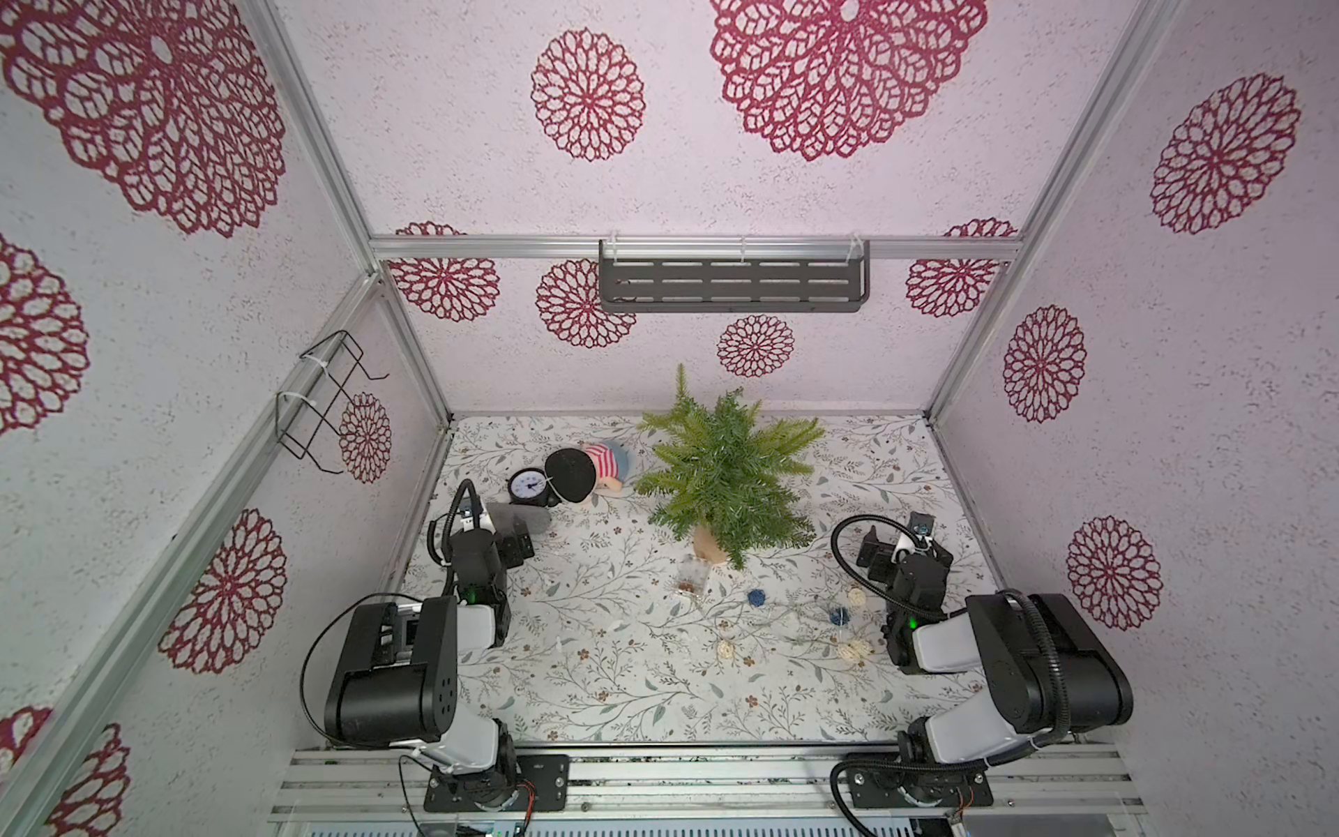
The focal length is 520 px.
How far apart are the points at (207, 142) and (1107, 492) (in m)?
1.33
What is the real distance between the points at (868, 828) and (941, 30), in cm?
111.1
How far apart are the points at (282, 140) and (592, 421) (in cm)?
71.5
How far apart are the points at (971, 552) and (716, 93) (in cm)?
91.8
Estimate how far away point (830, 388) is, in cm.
124.0
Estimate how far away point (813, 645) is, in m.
0.89
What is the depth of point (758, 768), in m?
0.78
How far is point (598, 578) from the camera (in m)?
0.97
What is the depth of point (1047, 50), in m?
0.74
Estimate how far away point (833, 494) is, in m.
1.10
